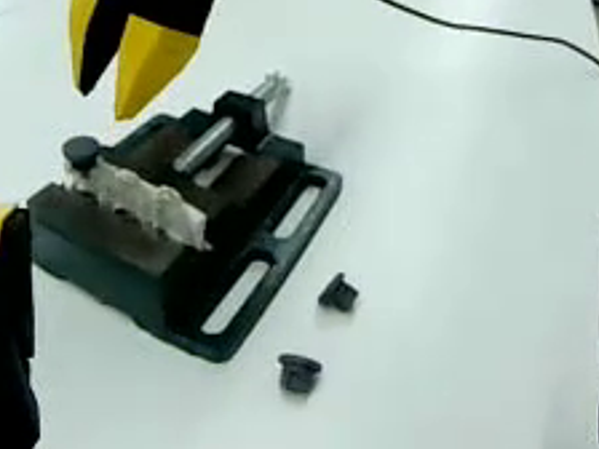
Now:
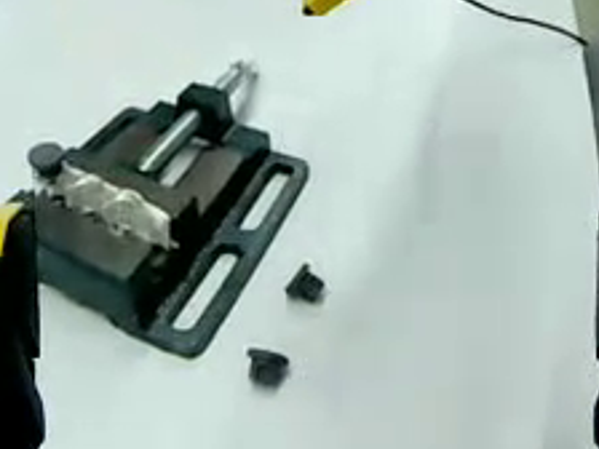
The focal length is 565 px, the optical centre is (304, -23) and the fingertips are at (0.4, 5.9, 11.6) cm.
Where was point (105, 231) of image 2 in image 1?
[137, 229]
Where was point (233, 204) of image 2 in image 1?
[267, 212]
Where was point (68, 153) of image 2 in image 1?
[102, 150]
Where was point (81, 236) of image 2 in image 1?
[112, 233]
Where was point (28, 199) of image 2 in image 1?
[55, 192]
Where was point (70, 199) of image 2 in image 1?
[102, 195]
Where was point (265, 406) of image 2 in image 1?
[294, 411]
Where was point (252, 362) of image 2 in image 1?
[284, 367]
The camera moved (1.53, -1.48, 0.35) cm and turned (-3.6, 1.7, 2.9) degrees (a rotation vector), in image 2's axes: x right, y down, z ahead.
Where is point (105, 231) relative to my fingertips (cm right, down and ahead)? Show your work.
In image 1: (137, 229)
Lens distortion: too large to triangulate
Depth ≈ 22.4 cm
Right of the camera ≈ -8.9 cm
Down from the camera ≈ 11.4 cm
Offset = (right, down, depth) - fingertips = (-8.9, 11.4, 22.4) - (0.4, 5.9, 11.6) = (-9.3, 5.5, 10.8) cm
Would the fingertips close on that exact spot? no
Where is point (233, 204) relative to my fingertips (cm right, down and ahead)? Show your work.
In image 1: (267, 212)
Lens distortion: noticeable, but triangulation still works here
With the camera's turn undone = (267, 212) rotated by (3.6, -1.7, -2.9) degrees = (262, 174)
Disparity in y = 174 - 204 = -30 px
Pixels from centre = 174 - (-23) = 197 px
Depth = (focal length * move down - pixels from centre * move ahead) / disparity = (565 * (-1.48) - 197 * 0.35) / (-30) = (-836.2 - 68.95) / (-30) = -905.15 / (-30) = 30.2 cm
Right of the camera ≈ -4.0 cm
Down from the camera ≈ 12.9 cm
Offset = (right, down, depth) - fingertips = (-4.0, 12.9, 30.2) - (0.4, 5.9, 11.6) = (-4.4, 7.0, 18.6) cm
Would the fingertips close on that exact spot? no
